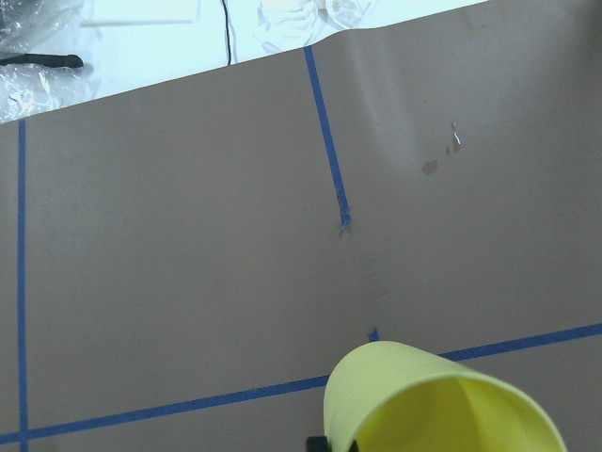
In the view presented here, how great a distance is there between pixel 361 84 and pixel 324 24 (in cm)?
21.6

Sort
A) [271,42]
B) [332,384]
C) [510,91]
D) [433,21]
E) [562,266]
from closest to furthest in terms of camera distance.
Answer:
[332,384] < [562,266] < [510,91] < [433,21] < [271,42]

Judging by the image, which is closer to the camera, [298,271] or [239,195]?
[298,271]

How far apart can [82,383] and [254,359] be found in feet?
0.65

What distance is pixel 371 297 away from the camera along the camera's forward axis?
18.25 inches

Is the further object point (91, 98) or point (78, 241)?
point (91, 98)

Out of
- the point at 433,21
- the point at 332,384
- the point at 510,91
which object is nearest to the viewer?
the point at 332,384

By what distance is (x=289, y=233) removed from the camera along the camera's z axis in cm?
49.5

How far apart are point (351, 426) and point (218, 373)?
1.106 ft

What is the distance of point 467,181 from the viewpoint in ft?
1.58

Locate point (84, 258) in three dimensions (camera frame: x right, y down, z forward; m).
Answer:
(-0.261, 0.036, 0.525)

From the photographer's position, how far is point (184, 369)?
0.47m

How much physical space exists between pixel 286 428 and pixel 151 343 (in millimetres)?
174

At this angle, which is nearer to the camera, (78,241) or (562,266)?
(562,266)

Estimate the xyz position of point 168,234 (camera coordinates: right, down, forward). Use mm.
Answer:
(-157, 8, 517)

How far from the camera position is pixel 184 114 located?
0.56m

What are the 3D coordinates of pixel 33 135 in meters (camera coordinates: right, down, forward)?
(-0.359, -0.125, 0.584)

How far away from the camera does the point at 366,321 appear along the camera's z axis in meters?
0.46

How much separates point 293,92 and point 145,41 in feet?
1.11

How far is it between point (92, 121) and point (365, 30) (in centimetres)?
37.2

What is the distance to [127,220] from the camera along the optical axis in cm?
53.0

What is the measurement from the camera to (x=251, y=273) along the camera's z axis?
490mm

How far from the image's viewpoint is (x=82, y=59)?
0.73 m
